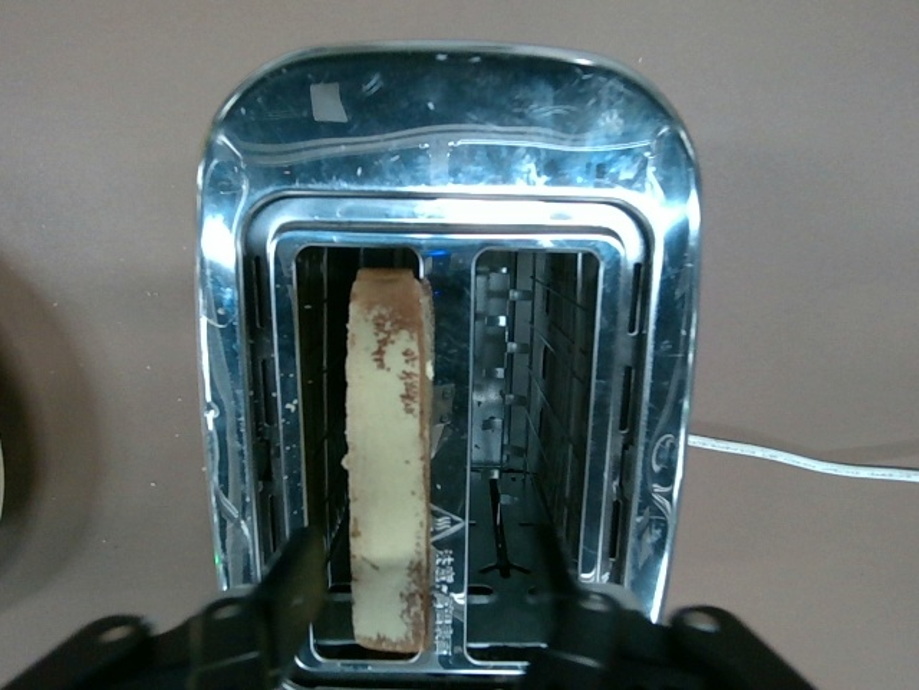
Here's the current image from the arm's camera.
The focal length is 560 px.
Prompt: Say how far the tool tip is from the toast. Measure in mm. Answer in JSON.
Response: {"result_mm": 50}

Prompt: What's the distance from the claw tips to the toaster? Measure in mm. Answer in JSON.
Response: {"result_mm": 124}

